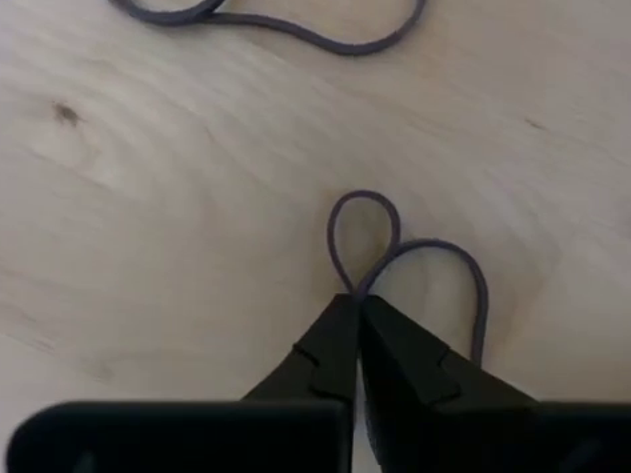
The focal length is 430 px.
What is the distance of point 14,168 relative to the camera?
10.3cm

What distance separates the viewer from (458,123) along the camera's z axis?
3.94 inches

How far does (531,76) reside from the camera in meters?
0.098

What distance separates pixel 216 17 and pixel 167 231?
0.050m

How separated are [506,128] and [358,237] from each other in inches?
1.67

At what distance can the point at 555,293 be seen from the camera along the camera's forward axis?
0.106 metres

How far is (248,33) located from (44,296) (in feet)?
0.266

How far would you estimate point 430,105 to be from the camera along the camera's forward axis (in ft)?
0.327

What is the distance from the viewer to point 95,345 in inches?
4.29

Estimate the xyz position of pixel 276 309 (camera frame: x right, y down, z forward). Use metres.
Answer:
(-0.010, 0.018, 0.107)

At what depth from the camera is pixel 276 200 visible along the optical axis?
103mm

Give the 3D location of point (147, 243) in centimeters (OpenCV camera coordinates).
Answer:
(-4.1, 0.2, 10.5)

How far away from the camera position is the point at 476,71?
0.323 feet

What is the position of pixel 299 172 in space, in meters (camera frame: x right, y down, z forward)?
(-0.004, -0.015, 0.102)

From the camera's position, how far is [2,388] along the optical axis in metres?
0.111

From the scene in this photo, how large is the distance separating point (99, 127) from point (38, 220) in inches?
1.09

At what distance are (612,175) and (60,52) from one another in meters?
0.132

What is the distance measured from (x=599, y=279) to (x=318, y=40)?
88mm
